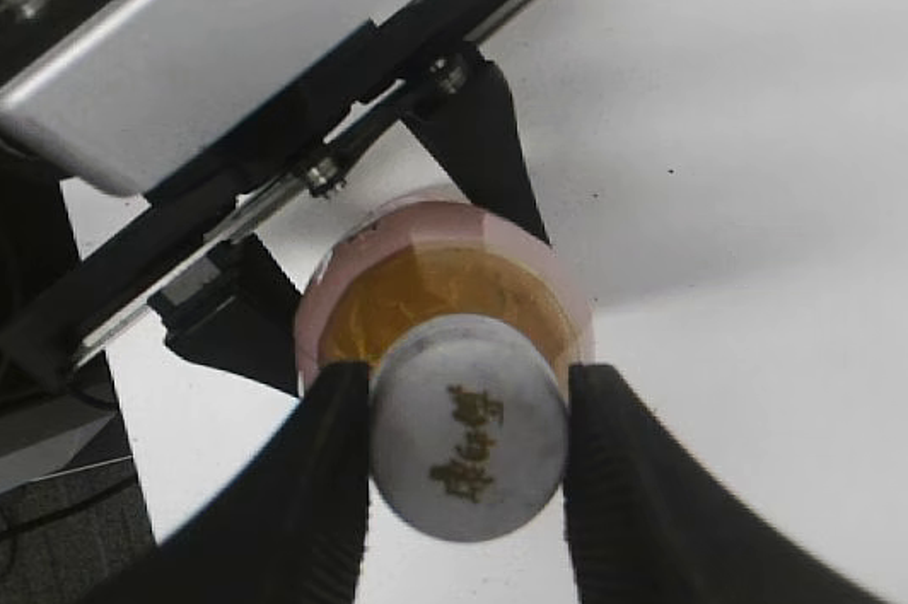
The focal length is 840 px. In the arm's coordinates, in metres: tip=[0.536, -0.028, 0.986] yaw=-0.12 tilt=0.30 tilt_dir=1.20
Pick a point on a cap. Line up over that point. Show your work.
Cap: at (468, 425)
Spot straight below the gripper: (472, 429)
Offset right in the picture ≈ -0.002 m
Offset up in the picture ≈ 0.006 m
Picture right, in the arm's axes = (cos(yaw), sin(yaw)) = (cos(-0.12), sin(-0.12)) = (0.993, -0.120)
Picture up, in the arm's axes = (-sin(yaw), cos(yaw)) = (0.120, 0.993)
Move = offset right × picture right + offset up × picture up = -0.002 × (0.993, -0.120) + 0.006 × (0.120, 0.993) = (-0.001, 0.006) m
Goal = tip + move = (0.536, -0.028) + (-0.001, 0.006) = (0.535, -0.022) m
Length of the move = √((-0.001)² + 0.006²) = 0.006 m
Lined up before the move (within 0.02 m)? 0.006 < 0.02, so yes
